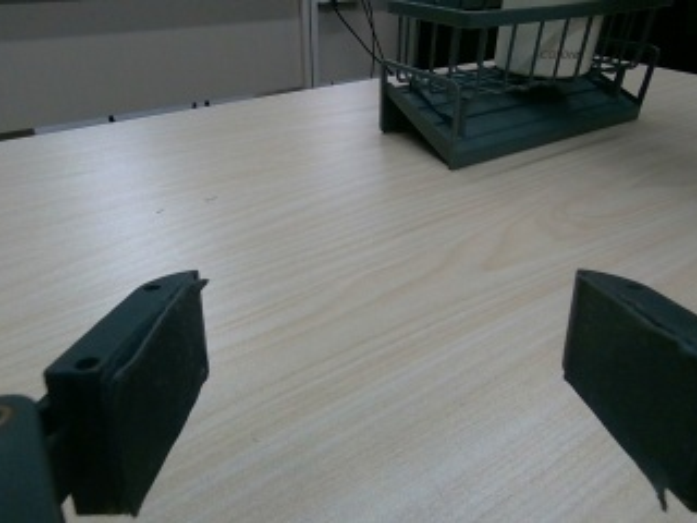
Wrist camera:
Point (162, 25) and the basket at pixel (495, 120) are 1393 mm apart.
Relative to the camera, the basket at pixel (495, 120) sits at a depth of 402 mm.
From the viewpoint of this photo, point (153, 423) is 71 mm away.
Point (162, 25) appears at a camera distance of 1444 mm.
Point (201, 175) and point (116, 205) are 67 mm apart.
